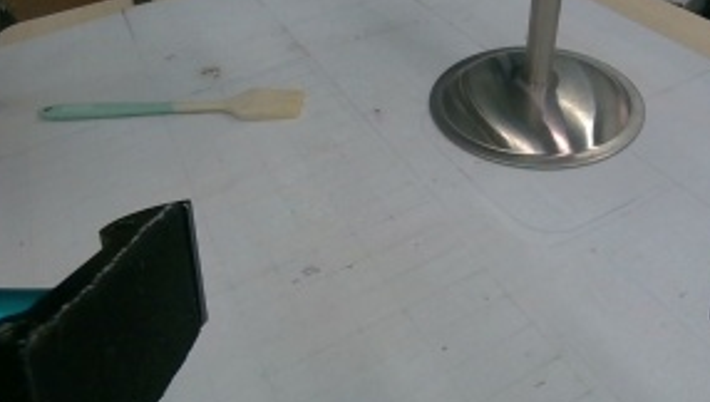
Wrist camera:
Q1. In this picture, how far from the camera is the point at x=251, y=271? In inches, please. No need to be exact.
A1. Around 12 inches.

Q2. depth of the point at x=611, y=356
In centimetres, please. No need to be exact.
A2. It's about 23 centimetres away.

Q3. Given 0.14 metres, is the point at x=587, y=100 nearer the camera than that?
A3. nope

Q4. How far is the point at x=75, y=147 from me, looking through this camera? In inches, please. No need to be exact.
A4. About 16 inches from the camera.

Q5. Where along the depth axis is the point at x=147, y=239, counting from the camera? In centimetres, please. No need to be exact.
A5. Roughly 7 centimetres from the viewpoint.

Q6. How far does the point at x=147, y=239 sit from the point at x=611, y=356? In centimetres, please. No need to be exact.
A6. Just about 22 centimetres.

